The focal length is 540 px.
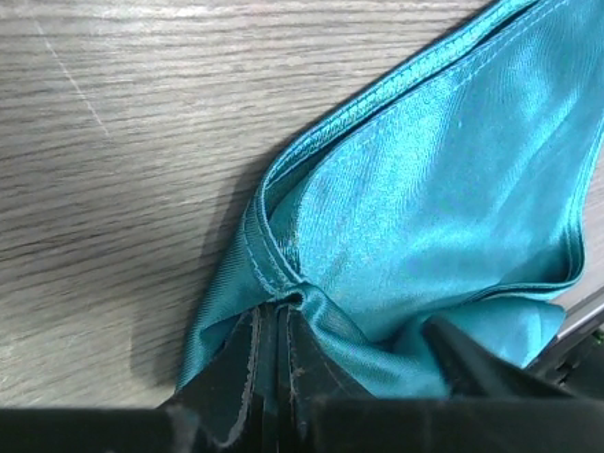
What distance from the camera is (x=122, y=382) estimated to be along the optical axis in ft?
0.443

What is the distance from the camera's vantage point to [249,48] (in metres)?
0.106

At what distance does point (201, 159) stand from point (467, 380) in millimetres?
126

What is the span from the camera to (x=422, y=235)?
19.0cm

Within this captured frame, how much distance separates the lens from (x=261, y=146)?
0.400 feet

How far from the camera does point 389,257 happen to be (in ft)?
0.602

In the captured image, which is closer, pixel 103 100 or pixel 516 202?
pixel 103 100

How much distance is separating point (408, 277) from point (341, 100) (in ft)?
0.293

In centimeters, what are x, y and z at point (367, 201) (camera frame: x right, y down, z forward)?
(1.9, -0.7, 15.9)

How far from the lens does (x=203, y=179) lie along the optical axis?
0.116 m

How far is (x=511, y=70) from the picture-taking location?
171 mm

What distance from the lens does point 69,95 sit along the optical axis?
0.088m

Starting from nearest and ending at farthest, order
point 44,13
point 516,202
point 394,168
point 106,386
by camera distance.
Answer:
point 44,13 < point 106,386 < point 394,168 < point 516,202

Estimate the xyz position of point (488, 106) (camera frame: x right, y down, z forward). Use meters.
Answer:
(0.059, -0.038, 0.174)

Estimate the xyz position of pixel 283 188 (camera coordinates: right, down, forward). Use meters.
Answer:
(-0.005, -0.009, 0.134)

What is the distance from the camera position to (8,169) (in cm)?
8.8

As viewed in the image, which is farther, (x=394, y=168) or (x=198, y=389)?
(x=394, y=168)

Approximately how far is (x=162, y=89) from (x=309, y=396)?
60 mm

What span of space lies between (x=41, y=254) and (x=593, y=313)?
51.0 centimetres

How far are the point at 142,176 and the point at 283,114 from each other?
0.035m

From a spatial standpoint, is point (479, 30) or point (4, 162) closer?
point (4, 162)

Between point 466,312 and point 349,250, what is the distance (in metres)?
0.096

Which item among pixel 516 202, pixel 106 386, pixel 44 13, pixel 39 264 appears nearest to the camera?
pixel 44 13
